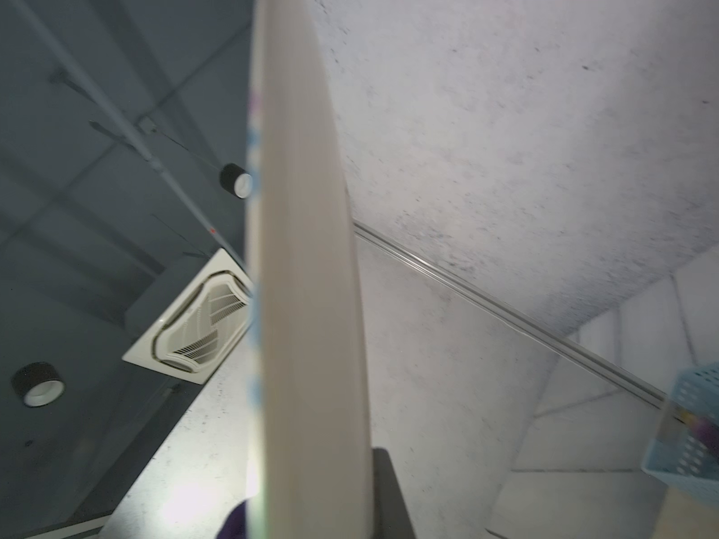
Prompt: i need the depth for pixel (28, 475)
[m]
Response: 1.770 meters

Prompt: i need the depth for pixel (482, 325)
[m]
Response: 0.759 meters

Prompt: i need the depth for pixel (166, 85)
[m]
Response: 1.533 meters

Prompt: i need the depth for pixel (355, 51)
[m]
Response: 0.489 meters

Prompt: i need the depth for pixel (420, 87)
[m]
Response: 0.476 meters

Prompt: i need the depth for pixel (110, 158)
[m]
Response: 1.494 meters

